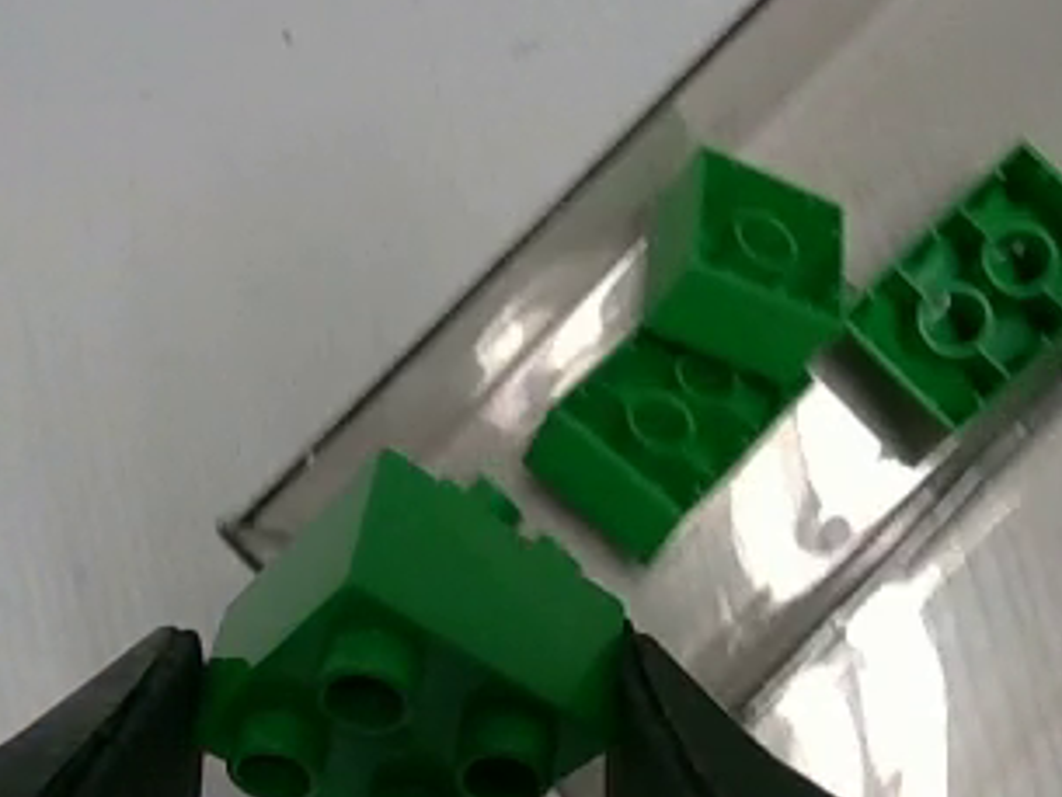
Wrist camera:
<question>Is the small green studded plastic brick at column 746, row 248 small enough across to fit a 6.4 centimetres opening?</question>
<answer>yes</answer>
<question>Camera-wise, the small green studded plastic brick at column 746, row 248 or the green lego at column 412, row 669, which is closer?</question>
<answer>the green lego</answer>
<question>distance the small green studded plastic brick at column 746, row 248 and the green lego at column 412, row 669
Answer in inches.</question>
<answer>approx. 5.8 inches</answer>
